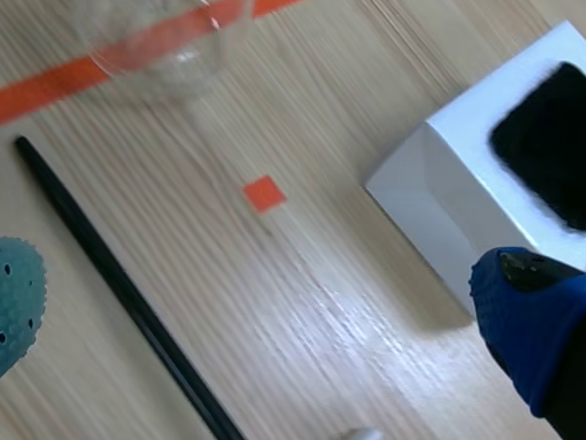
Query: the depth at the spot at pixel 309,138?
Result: 33.6 cm.
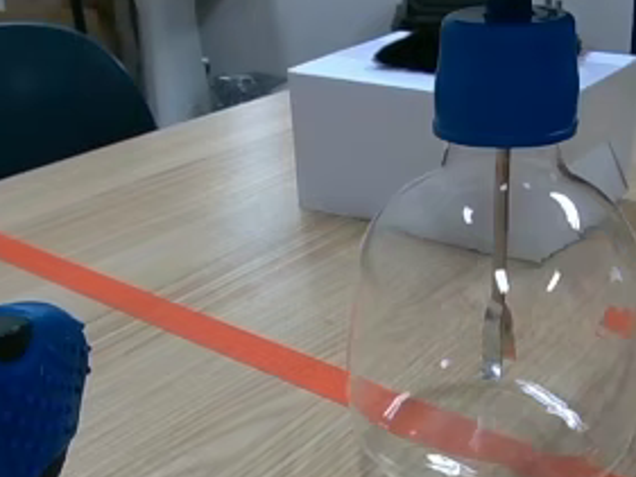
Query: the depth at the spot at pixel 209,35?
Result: 259.8 cm.
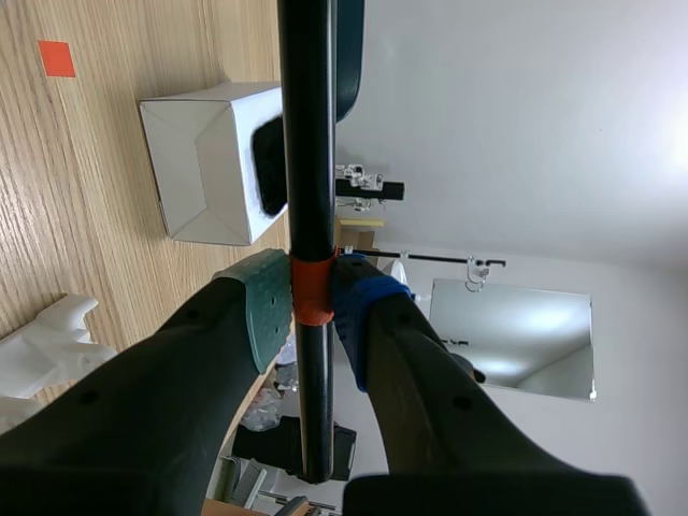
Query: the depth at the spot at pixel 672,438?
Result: 208.3 cm.
